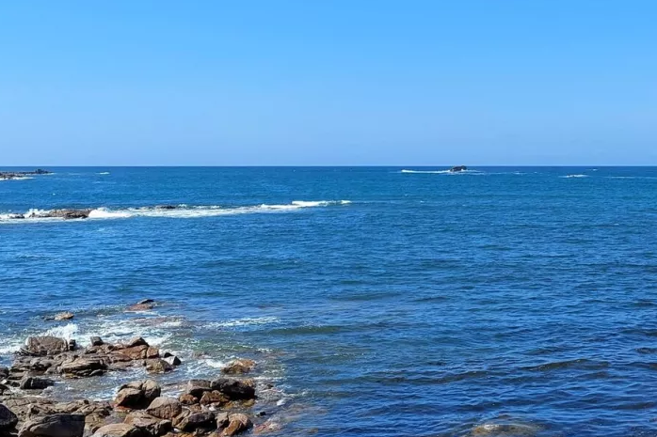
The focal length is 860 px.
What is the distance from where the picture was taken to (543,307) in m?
35.3

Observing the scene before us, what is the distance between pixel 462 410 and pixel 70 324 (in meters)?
20.1

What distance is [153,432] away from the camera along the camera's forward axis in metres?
21.4

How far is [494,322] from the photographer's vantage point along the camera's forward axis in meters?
32.4

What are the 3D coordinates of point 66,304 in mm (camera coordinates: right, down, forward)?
(-11603, 3863, 41946)

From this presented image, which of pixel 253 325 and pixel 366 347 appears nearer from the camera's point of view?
pixel 366 347

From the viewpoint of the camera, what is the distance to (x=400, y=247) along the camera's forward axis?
61402mm

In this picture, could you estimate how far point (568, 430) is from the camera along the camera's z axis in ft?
63.5

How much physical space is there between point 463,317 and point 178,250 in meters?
33.6

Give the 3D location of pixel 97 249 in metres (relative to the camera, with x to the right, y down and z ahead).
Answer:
(-16.14, 2.13, 65.60)

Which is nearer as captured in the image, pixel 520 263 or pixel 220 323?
pixel 220 323

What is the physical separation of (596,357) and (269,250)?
37.9m

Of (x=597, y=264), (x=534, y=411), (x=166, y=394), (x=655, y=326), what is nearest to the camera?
(x=534, y=411)

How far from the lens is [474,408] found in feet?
71.1

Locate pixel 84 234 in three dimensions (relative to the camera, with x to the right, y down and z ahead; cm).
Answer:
(-2048, 126, 7879)

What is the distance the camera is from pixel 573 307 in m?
35.0

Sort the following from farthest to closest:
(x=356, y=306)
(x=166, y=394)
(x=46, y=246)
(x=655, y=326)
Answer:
(x=46, y=246) > (x=356, y=306) > (x=655, y=326) > (x=166, y=394)

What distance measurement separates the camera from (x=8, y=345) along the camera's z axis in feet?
109

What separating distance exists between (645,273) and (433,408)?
27.0 m

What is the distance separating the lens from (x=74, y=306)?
41151 mm

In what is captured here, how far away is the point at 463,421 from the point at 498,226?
59001 millimetres

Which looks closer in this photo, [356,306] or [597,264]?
[356,306]

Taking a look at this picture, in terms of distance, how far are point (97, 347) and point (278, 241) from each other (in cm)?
3768
